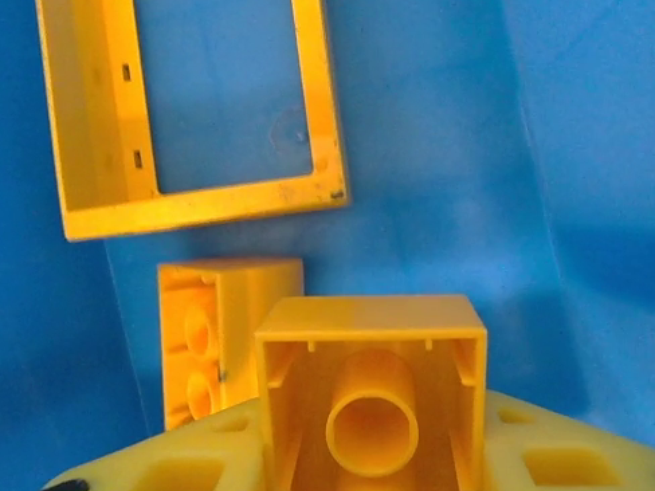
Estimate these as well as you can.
How far does the camera sit from the spot at [431, 212]?
A. 0.397 m B. 0.240 m C. 0.145 m D. 0.087 m
Answer: C
Okay, how far behind the orange-yellow brick located at [372, 409] does the spot at [110, 383] sit?
A. 0.111 m B. 0.063 m C. 0.195 m D. 0.036 m
Answer: B
Is the spot at [94, 240] nearer to the camera than the spot at [65, 67], or the other way round?
A. the spot at [65, 67] B. the spot at [94, 240]
Answer: A
